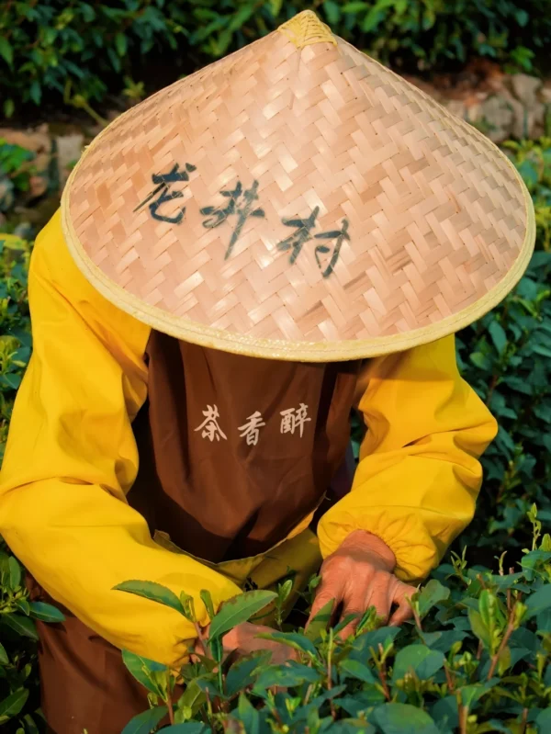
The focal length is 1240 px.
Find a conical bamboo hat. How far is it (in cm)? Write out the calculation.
Pixel: (297, 206)
Endpoints: (65, 191), (532, 220)
Span in pixels = √((532 − 65)² + (220 − 191)²) = 468 px
Actual span ≈ 46.0 cm
Depth = focal length × actual span ÷ span in pixels = 1240 × 46.0 ÷ 468 = 121.9 cm
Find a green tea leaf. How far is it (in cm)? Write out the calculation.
Pixel: (151, 592)
Endpoints: (119, 583), (183, 607)
Span in pixels = √((183 − 119)² + (607 − 583)²) = 68 px
Actual span ≈ 6.2 cm
Depth = focal length × actual span ÷ span in pixels = 1240 × 6.2 ÷ 68 = 113.1 cm
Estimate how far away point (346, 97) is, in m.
1.231
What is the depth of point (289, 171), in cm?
120.3
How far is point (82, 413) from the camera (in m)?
1.358
